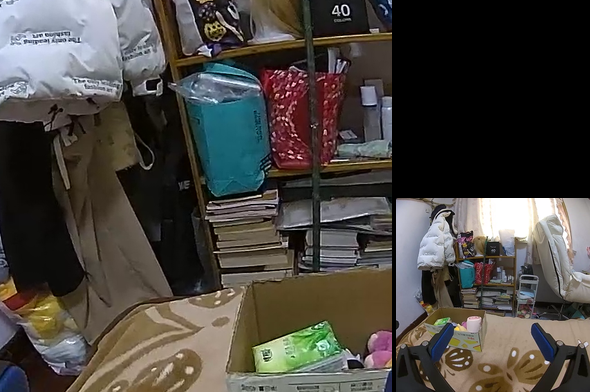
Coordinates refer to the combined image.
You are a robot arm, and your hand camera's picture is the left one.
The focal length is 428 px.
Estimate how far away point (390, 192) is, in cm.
110.6
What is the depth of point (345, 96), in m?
1.07
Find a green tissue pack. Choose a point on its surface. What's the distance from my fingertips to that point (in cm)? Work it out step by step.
Where the fingertips would meet: at (206, 353), depth ≈ 13.1 cm
Green tissue pack: at (297, 348), depth ≈ 34.6 cm
Ahead = object depth - fingertip depth = 34.6 - 13.1 = 21.5 cm
Right of the fingertips ≈ 7.5 cm
Down from the fingertips ≈ 5.5 cm
Total distance = sqrt(ahead^2 + right^2 + down^2) = sqrt(21.5^2 + 7.5^2 + 5.5^2) = 23.4 cm
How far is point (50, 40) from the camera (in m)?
0.69
